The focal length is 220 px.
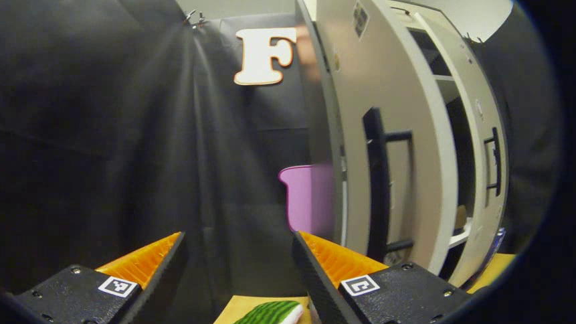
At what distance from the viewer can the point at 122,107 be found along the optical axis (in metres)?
0.339

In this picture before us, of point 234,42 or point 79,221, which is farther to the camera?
point 234,42

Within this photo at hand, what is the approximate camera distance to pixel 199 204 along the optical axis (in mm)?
665

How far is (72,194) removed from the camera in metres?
0.207

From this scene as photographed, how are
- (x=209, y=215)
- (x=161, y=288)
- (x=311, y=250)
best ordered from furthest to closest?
(x=209, y=215), (x=311, y=250), (x=161, y=288)

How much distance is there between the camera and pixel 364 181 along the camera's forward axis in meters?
0.318

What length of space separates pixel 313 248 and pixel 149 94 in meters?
0.549

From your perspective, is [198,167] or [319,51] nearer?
[319,51]

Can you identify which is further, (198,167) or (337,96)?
(198,167)

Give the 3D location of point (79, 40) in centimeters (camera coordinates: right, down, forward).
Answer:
(-35.5, -23.8, 17.5)

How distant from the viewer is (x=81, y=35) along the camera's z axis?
6.97 inches

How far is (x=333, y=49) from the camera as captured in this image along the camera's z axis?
0.364 m

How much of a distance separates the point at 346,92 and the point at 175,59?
59.7 centimetres

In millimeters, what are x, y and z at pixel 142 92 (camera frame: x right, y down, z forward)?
(-354, -190, 410)

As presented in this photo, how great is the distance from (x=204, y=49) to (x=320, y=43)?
569 mm

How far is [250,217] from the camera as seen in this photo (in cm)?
71.1

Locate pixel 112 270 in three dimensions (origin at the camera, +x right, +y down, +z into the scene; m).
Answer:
(-0.079, 0.066, 0.065)

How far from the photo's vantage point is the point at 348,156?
39.5 cm

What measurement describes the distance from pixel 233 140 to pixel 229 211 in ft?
0.935

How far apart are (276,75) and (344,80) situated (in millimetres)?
466

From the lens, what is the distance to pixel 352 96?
12.89 inches

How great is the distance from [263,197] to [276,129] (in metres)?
0.272

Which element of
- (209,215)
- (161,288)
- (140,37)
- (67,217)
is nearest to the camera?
(161,288)
